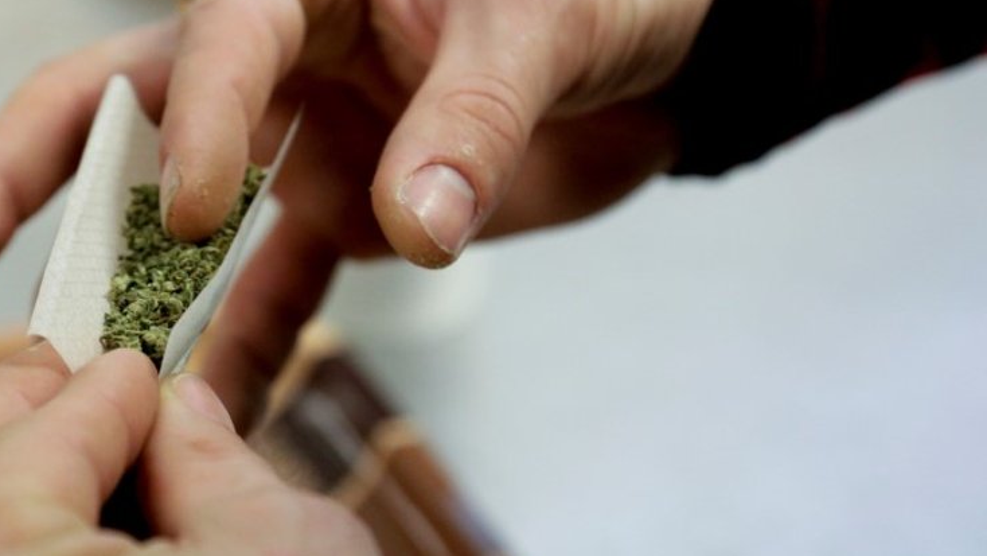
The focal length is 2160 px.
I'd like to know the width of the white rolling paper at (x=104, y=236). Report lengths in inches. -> 2 inches
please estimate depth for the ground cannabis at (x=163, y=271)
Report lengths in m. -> 0.38 meters
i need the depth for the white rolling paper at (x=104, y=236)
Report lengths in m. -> 0.38 meters
